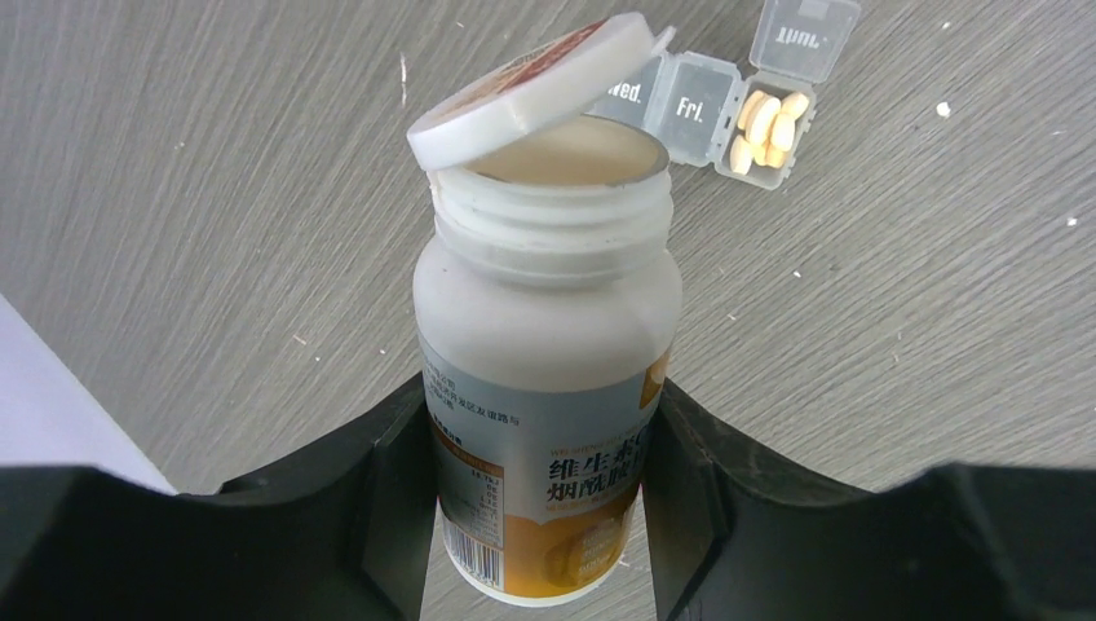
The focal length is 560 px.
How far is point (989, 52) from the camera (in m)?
0.200
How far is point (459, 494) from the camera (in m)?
0.111
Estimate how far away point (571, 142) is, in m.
0.095
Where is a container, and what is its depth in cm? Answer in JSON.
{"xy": [698, 91], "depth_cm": 21.8}
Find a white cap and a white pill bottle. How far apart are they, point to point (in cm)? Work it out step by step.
White cap: pixel (542, 89), depth: about 7.2 cm
White pill bottle: pixel (546, 271), depth: about 8.3 cm
Difference across the image: about 2.3 cm
Depth difference = 8.3 - 7.2 = 1.1 cm
Straight-line distance = sqrt(difference across the image^2 + depth difference^2) = sqrt(2.3^2 + 1.1^2) = 2.5 cm
